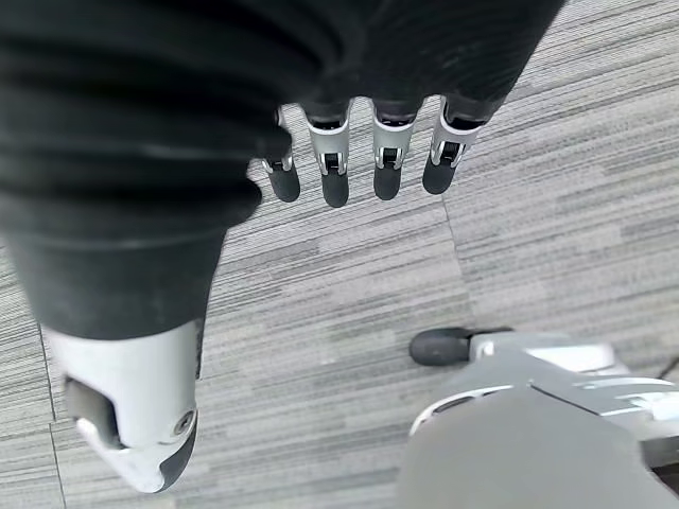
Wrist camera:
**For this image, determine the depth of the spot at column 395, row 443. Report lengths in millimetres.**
594

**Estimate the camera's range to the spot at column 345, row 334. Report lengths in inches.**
24.2

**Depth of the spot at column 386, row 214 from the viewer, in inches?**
23.7

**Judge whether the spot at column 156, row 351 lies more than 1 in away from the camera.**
Yes.

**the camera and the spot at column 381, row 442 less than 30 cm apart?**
No.

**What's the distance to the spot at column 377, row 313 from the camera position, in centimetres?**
60.2

